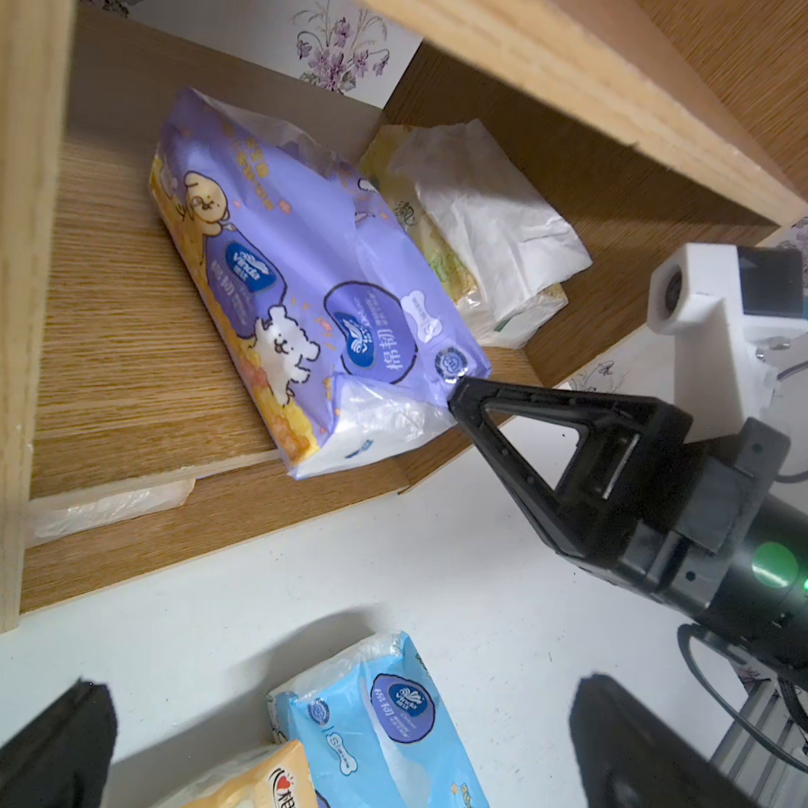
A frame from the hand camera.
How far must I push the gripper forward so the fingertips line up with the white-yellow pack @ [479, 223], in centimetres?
20.5 centimetres.

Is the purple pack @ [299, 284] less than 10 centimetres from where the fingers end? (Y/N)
N

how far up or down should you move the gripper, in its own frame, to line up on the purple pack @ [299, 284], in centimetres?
It's 5.0 centimetres up in the gripper's frame.

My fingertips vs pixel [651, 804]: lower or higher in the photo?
The fingertips are higher in the photo.

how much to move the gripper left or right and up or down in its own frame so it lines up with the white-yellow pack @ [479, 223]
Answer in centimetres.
You'd move 6.8 centimetres right and 6.2 centimetres up.

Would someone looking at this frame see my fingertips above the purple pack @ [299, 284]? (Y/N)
N.

